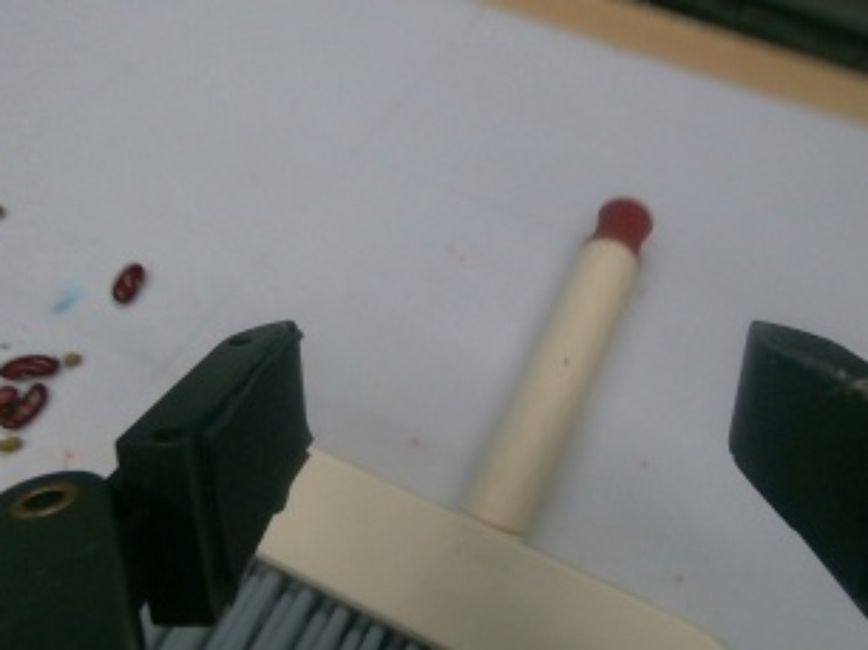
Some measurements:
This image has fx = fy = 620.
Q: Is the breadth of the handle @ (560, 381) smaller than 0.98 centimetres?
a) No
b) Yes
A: a
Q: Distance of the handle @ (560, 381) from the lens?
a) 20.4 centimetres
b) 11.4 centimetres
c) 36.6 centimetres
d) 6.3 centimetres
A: a
